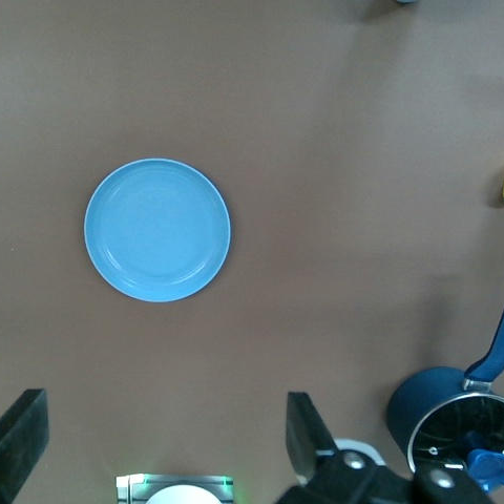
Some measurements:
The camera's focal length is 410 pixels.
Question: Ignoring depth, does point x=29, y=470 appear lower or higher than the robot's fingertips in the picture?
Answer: lower

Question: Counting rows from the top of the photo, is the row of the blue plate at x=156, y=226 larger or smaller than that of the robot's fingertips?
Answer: smaller

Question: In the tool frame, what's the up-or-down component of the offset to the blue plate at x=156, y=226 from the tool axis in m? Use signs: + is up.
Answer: 0.050

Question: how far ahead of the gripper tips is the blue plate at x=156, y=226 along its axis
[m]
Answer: 0.419

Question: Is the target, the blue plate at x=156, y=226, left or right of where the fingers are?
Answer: left

